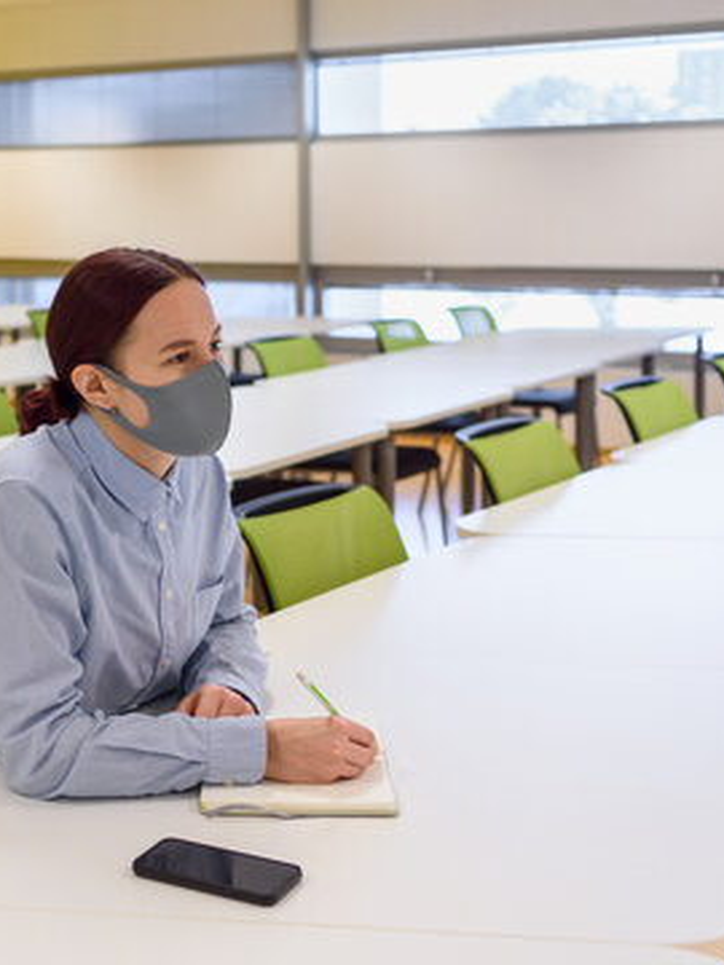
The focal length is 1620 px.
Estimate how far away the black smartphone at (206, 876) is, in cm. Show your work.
Opposite edges: (139, 854), (295, 888)
Actual span parallel to the image plane ≈ 15.8 cm
Apparent span = √((295 − 139)² + (888 − 854)²) = 160 px
Distance from the camera = focal length × actual span ÷ apparent span = 1620 × 15.8 ÷ 160 = 160.0 cm
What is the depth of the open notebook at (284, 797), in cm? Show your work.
Opposite edges: (198, 795), (395, 792)
Actual span parallel to the image plane ≈ 21.8 cm
Apparent span = √((395 − 198)² + (795 − 792)²) = 197 px
Distance from the camera = focal length × actual span ÷ apparent span = 1620 × 21.8 ÷ 197 = 179.3 cm
